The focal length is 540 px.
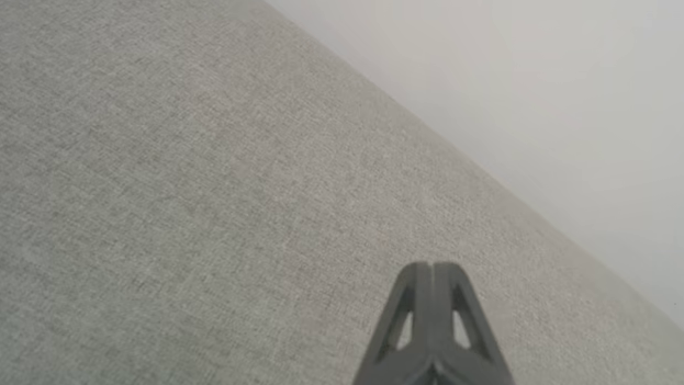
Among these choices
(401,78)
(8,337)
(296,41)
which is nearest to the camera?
(8,337)

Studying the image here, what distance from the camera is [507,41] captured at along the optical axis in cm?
55.5

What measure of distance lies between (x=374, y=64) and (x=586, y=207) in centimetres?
31.8

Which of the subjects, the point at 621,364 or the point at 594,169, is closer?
the point at 621,364

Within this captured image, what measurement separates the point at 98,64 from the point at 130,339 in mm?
136

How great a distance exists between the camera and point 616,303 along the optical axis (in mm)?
393

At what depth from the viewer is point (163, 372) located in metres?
0.187

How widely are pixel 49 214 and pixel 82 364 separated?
55mm

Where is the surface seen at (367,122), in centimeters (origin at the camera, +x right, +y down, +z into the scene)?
(1.7, -4.7, 36.6)

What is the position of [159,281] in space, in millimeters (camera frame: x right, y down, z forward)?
(-64, 32, 205)

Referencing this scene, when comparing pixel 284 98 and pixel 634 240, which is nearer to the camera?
pixel 284 98

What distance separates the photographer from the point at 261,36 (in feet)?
1.218

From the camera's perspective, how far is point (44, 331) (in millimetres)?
177

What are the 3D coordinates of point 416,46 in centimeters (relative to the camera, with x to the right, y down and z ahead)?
(8.0, -15.9, 58.2)

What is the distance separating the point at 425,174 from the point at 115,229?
20.3cm

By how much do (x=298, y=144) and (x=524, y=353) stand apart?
167 millimetres

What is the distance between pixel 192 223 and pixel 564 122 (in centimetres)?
48.5

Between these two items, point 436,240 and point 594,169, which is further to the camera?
point 594,169

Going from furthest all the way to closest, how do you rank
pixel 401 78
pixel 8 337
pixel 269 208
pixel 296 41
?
pixel 401 78 → pixel 296 41 → pixel 269 208 → pixel 8 337

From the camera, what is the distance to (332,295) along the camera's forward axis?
239 mm

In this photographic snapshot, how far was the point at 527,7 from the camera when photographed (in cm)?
53.1

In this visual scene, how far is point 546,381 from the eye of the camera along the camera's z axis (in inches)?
10.79

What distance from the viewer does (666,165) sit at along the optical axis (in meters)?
0.588
